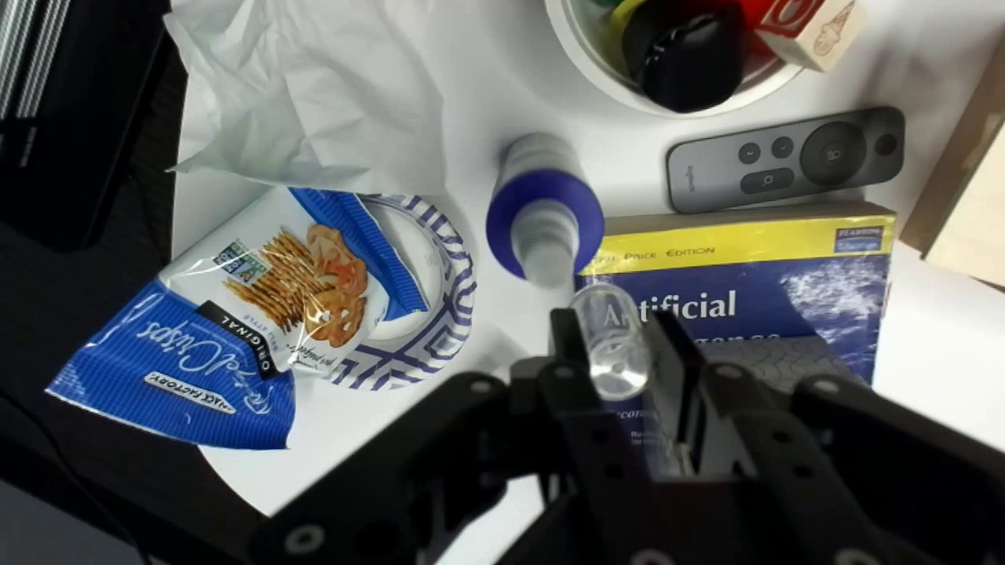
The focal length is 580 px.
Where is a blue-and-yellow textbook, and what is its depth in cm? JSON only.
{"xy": [754, 275], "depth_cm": 34.4}
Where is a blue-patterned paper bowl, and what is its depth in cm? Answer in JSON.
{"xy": [451, 314], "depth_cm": 38.3}
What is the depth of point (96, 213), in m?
0.41
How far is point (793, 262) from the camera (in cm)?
33.9
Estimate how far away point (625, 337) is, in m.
0.16
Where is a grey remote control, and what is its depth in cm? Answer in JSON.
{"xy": [785, 160], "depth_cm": 35.2}
